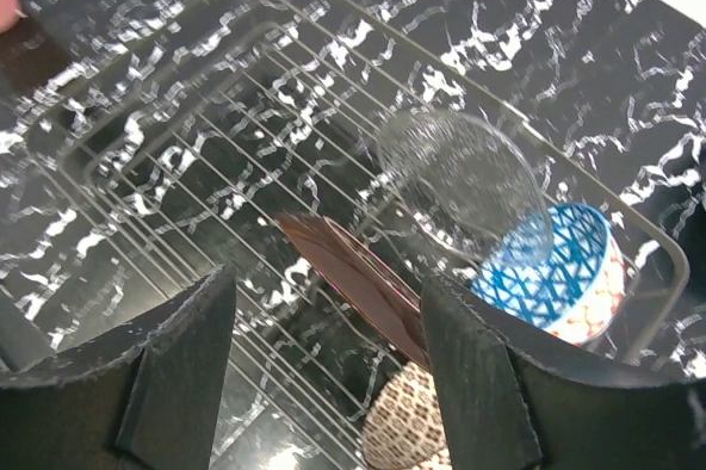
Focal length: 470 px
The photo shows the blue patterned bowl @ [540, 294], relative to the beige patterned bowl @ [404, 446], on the right.
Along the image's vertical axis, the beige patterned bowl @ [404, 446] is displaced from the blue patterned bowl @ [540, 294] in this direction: down.
